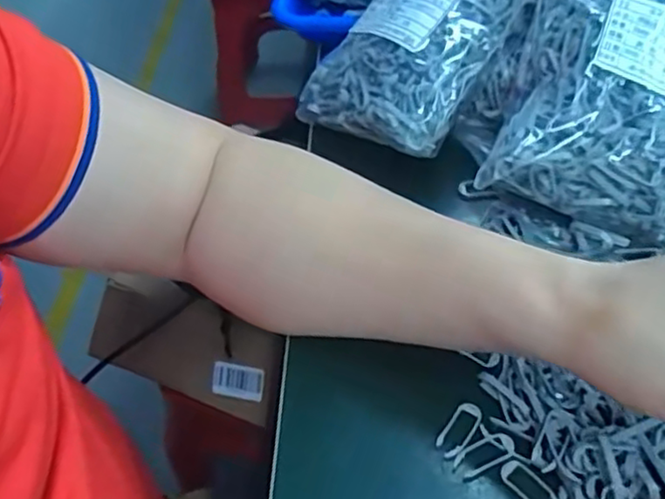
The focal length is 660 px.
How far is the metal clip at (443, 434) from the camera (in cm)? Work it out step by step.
Edge pixels: (478, 407), (444, 457)
Actual size ≈ 3.0 cm
Size in the image = √((478 − 444)² + (457 − 407)²) = 60 px
Distance = focal length × actual size / size in the image = 660 × 3.0 / 60 = 33.0 cm
